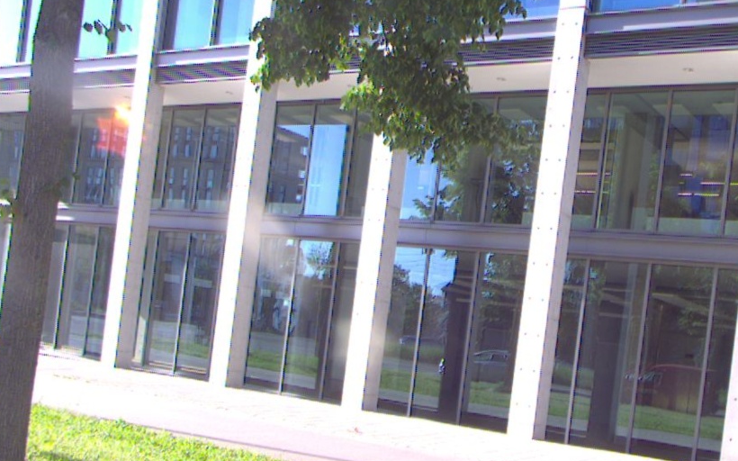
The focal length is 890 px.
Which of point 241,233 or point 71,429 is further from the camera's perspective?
point 241,233

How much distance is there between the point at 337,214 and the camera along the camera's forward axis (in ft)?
75.3

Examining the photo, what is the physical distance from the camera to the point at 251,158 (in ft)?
65.7

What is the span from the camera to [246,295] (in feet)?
65.2

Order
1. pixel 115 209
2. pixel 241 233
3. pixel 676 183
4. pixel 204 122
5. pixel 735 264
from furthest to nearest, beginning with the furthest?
pixel 115 209, pixel 204 122, pixel 241 233, pixel 676 183, pixel 735 264

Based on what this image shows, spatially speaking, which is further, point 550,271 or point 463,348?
point 463,348

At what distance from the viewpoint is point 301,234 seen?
21309 millimetres

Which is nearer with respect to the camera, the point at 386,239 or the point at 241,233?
the point at 386,239

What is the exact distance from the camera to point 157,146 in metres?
22.7

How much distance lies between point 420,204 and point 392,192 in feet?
52.2

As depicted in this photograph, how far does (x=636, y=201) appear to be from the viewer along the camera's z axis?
18152 mm

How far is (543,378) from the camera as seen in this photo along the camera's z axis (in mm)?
15116

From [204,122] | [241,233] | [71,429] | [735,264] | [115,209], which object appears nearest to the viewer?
[71,429]

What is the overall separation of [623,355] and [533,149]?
1301 centimetres

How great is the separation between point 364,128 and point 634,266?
1190 cm

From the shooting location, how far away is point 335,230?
20.7m

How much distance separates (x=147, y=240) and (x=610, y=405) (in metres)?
11.8

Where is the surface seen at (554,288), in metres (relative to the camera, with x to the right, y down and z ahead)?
(3.23, 0.96, 15.24)

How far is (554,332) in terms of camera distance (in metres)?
15.3

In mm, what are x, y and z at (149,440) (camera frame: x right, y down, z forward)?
(-2553, 2376, 10514)

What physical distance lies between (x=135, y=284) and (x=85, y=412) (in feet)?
30.3

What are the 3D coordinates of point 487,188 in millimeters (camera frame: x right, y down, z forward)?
(2480, -822, 18570)

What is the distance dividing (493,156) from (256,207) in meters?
14.4
